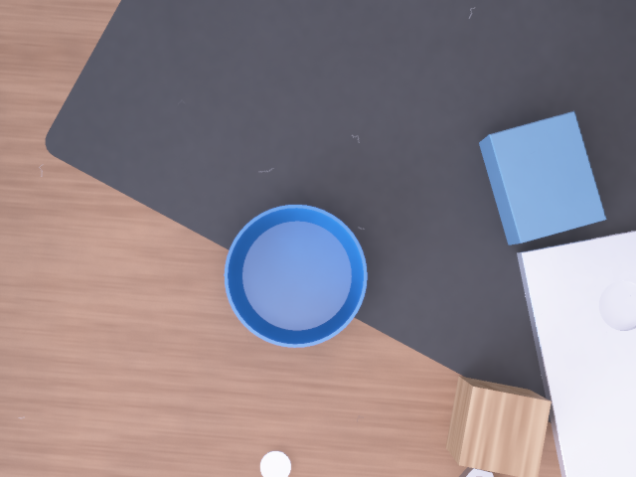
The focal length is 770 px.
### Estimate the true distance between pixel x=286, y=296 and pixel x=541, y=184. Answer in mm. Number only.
159

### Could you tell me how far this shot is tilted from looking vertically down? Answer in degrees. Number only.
3

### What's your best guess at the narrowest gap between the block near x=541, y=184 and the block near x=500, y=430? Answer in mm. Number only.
82

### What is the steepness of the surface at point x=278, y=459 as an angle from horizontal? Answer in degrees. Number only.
0

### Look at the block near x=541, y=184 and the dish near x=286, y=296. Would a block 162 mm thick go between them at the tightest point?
no

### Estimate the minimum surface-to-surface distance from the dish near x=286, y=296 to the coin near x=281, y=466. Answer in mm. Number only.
68

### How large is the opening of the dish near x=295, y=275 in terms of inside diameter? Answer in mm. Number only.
76

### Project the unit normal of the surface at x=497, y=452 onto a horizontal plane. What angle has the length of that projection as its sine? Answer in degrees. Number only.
0

